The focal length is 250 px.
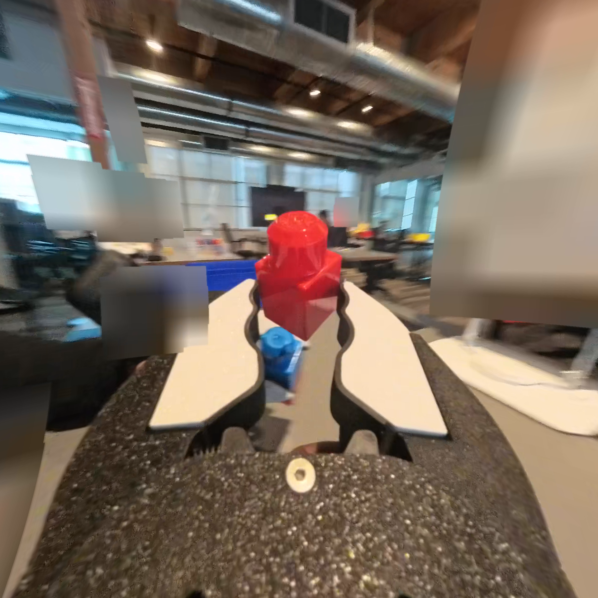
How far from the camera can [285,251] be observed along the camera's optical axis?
0.357ft

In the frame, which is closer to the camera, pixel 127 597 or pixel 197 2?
pixel 127 597

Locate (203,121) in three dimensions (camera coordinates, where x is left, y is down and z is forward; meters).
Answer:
(1.777, -3.292, 4.656)

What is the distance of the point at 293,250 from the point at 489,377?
16.92 inches

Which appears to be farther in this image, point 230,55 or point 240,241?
point 240,241

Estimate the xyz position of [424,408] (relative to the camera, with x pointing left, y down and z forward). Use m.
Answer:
(-0.032, 0.028, 0.065)

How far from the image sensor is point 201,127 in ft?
15.618

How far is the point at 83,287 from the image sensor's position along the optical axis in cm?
15.2

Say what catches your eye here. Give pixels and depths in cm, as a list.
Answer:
- top red block (299, 281): 11.5 cm
- blue block (280, 359): 18.8 cm

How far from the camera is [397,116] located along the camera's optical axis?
4832mm

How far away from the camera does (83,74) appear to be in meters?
2.205

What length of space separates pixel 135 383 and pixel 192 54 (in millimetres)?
4891

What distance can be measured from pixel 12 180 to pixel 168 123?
2.623 meters

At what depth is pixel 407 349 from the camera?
8.2cm

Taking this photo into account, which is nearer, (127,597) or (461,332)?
(127,597)

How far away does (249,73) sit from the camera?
12.738ft

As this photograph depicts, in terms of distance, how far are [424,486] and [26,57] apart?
501.4cm

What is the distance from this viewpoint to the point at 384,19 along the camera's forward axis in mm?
3020
